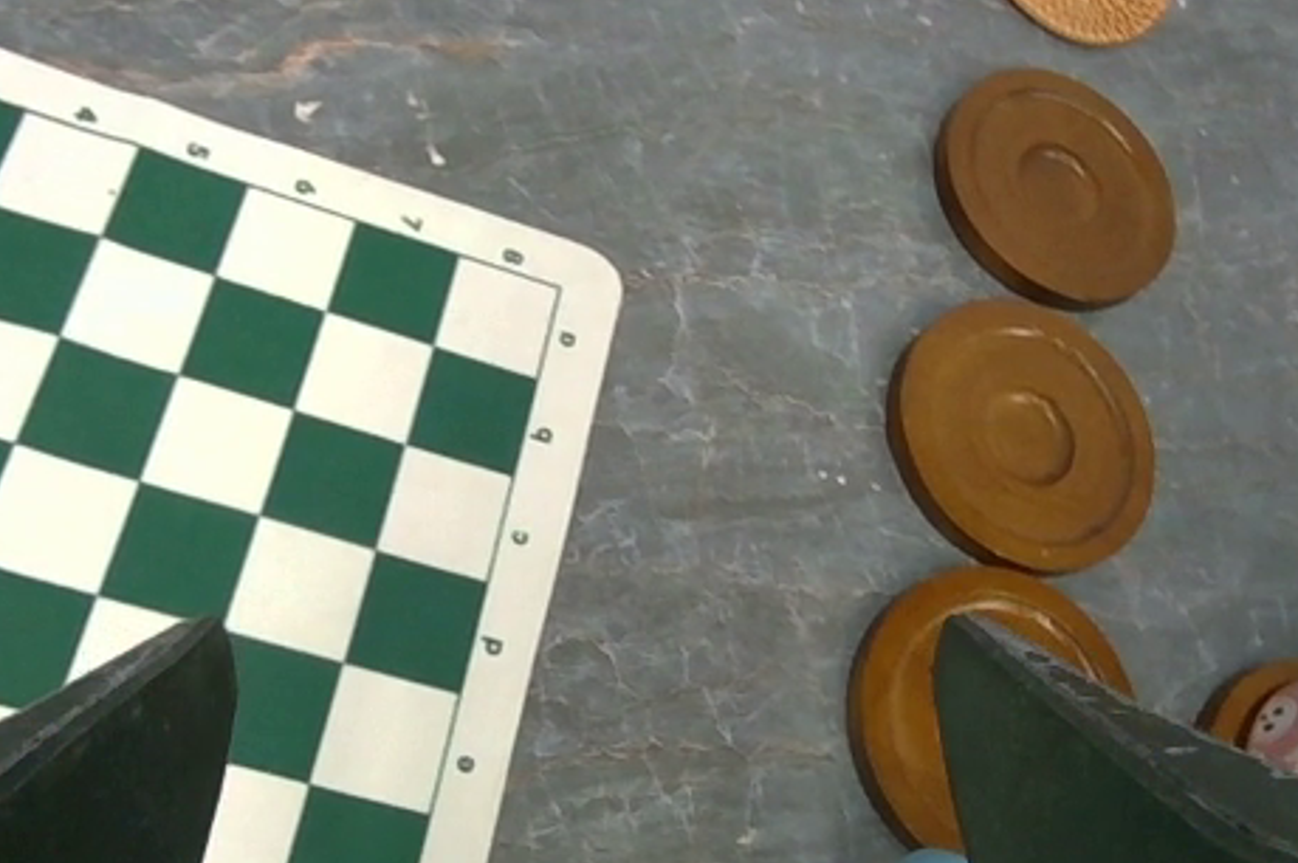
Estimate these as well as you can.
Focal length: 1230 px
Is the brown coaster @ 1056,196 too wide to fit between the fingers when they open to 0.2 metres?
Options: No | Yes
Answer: No
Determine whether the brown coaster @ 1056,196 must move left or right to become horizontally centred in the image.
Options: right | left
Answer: left
